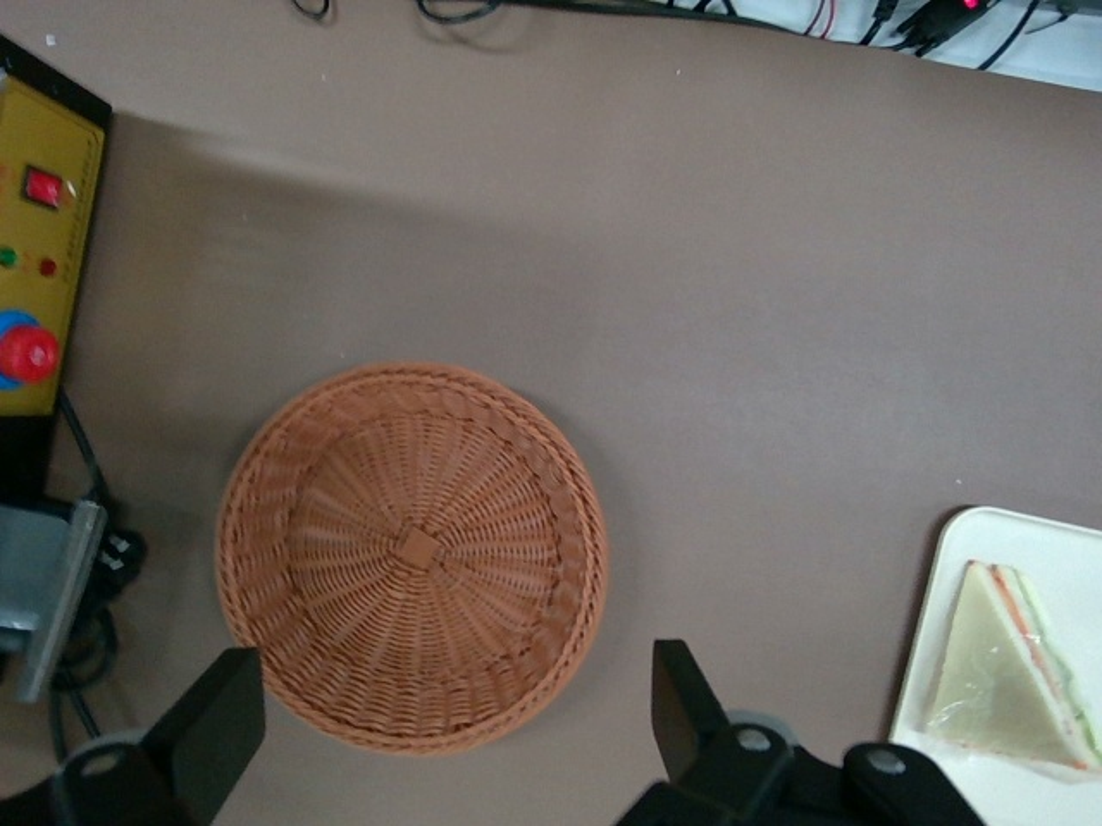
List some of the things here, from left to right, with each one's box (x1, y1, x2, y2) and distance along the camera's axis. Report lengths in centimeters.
1. yellow control box: [0, 72, 105, 416], 47.6 cm
2. brown wicker basket: [217, 363, 608, 754], 52.9 cm
3. white square plate: [890, 508, 1102, 826], 53.1 cm
4. wrapped sandwich: [926, 561, 1102, 771], 52.7 cm

